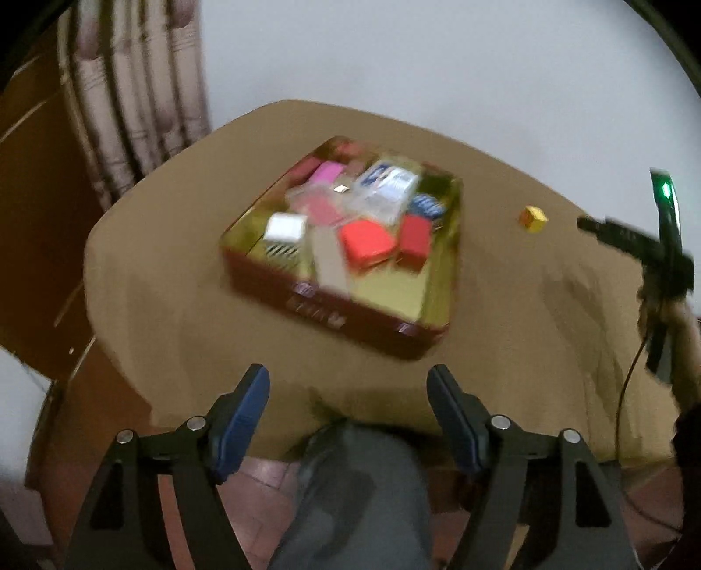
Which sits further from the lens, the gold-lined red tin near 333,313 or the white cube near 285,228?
The white cube.
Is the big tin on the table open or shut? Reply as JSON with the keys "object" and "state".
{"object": "tin", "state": "open"}
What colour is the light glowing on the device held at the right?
Bright green
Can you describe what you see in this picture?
A dark red tin with a gold inside, holding various small colourful items, sits on a brown-covered table, with a small yellow cube nearby, a hand holding a black device at the right, and my two black gripper fingers in front.
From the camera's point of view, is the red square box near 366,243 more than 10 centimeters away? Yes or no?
Yes.
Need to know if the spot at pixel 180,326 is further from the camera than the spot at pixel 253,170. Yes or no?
No.
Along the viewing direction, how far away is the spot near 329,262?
21.6 centimeters.
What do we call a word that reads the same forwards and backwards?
A word that reads the same in both directions is called a palindrome.
